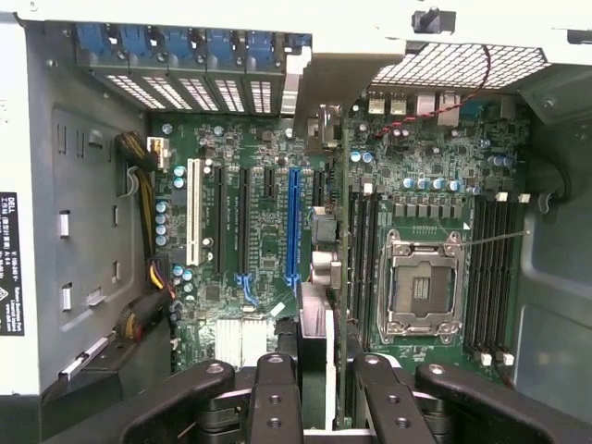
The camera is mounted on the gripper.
| estimated 3D distance, point column 226, row 70 to point column 399, row 315 | 24 centimeters |
| the thin flat gpu at column 314, row 341 camera range | 12 centimeters |
| viewer distance to point column 399, row 315 | 32 centimeters |
| point column 16, row 113 range from camera | 15 centimeters |
| point column 73, row 106 distance from viewpoint | 19 centimeters |
| farther item, point column 226, row 70 vs point column 508, row 65 | point column 508, row 65 |
| point column 181, row 73 observed depth | 20 centimeters |
